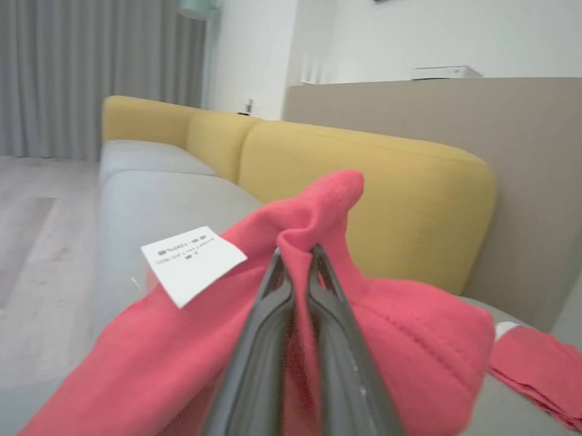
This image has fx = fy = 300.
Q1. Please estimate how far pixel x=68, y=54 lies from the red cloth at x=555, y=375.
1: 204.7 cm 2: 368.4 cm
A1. 2

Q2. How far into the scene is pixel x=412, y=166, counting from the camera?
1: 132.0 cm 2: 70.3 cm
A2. 2

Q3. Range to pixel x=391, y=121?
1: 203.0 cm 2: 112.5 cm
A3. 2

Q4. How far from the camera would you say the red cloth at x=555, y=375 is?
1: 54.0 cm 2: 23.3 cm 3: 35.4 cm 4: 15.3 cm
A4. 3

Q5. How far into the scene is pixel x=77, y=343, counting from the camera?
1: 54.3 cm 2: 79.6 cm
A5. 2

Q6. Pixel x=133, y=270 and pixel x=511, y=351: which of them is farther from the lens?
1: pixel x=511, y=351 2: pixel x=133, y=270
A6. 2

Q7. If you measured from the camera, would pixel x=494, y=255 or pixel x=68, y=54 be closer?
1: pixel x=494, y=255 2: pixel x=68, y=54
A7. 1

